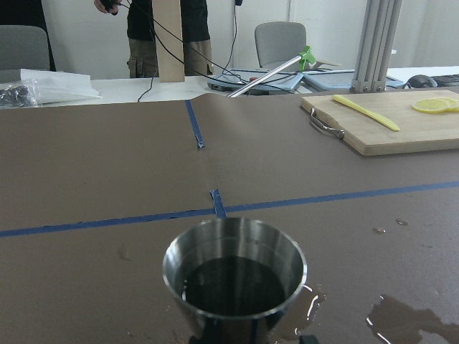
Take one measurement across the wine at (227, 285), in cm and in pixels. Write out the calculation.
True size ≈ 3.8 cm
Edge pixels: (183, 285), (281, 285)
Size in pixels = 281 − 183 = 98 px
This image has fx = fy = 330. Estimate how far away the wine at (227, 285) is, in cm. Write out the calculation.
Distance = focal length × true size ÷ size in pixels = 330 × 3.8 ÷ 98 = 12.8 cm
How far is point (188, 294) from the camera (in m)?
0.130
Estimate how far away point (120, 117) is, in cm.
59.5
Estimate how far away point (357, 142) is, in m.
0.462
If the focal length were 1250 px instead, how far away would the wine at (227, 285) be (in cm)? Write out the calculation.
Distance = focal length × true size ÷ size in pixels = 1250 × 3.8 ÷ 98 = 48.5 cm
